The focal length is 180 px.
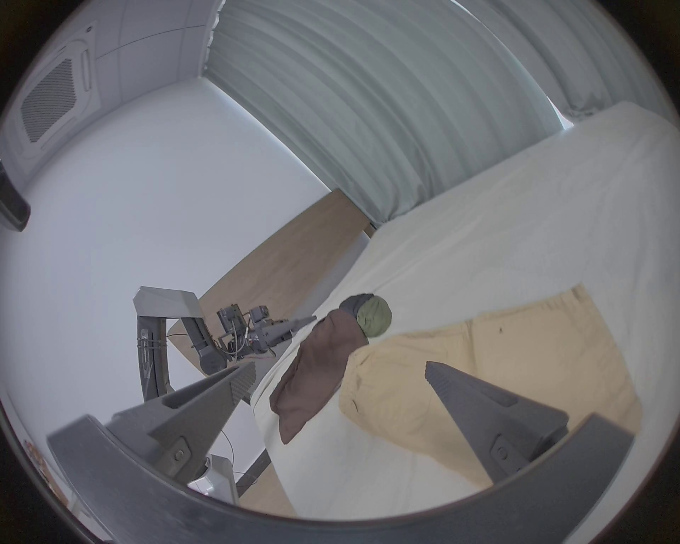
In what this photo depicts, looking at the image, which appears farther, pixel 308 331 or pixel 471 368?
pixel 308 331

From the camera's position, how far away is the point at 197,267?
827mm

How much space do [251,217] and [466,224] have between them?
1125 millimetres

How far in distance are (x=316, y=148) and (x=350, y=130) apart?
1.078ft

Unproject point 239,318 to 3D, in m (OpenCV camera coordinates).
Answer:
(-0.229, 0.106, 0.386)

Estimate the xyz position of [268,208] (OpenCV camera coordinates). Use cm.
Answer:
(-46.2, -42.1, 112.5)

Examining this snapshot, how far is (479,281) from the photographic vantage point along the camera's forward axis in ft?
1.148

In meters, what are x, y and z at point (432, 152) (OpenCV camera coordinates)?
(0.551, -0.709, 0.890)

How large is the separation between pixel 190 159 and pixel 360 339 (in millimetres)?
1494

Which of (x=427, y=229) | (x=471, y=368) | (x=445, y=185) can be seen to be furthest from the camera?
(x=445, y=185)

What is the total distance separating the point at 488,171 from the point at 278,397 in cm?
135.0

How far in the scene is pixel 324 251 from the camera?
119.0 cm

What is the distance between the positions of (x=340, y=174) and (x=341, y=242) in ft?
1.820

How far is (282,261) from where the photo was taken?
3.393ft

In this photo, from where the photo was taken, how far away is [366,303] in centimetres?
59.3

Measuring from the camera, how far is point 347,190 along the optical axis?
4.513ft

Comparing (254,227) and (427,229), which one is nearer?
(427,229)

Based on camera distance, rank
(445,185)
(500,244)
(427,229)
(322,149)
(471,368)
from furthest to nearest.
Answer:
(322,149)
(445,185)
(427,229)
(500,244)
(471,368)

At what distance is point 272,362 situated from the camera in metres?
0.872

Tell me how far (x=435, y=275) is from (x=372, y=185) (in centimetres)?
101.0

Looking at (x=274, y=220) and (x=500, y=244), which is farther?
(x=274, y=220)

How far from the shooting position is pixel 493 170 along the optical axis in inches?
26.64

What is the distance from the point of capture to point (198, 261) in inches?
32.90
